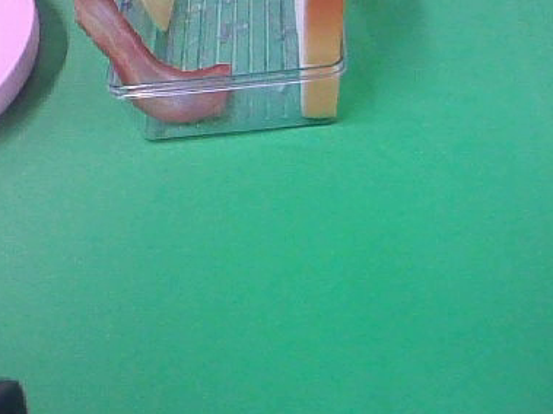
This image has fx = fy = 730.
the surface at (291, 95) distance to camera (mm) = 418
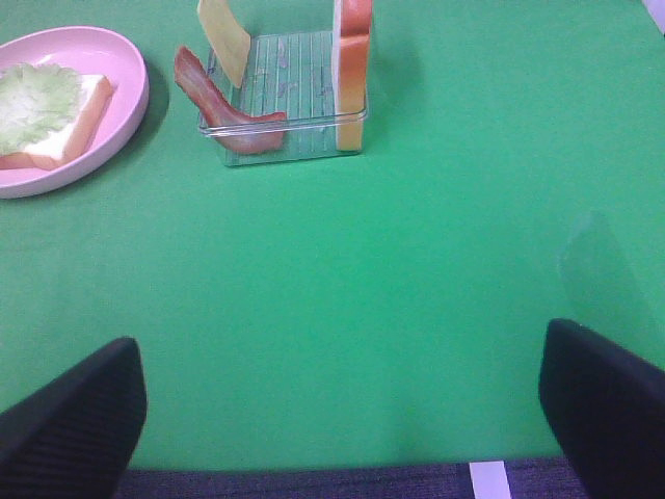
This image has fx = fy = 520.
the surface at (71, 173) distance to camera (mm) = 427
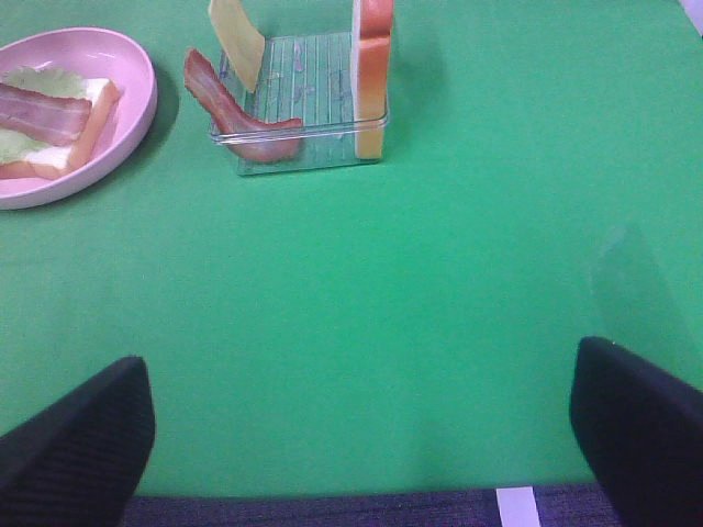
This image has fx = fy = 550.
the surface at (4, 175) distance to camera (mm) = 449
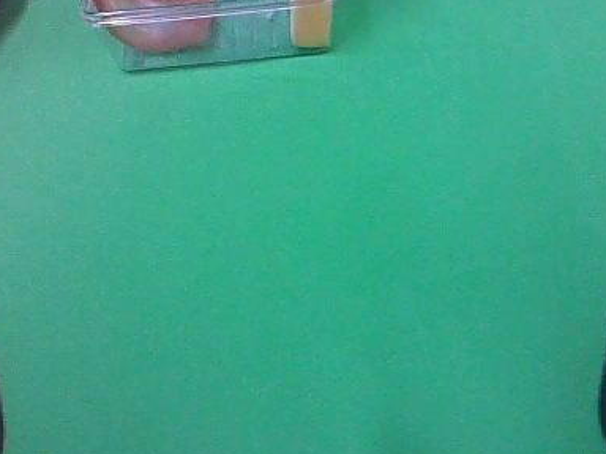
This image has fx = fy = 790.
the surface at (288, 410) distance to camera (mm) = 332
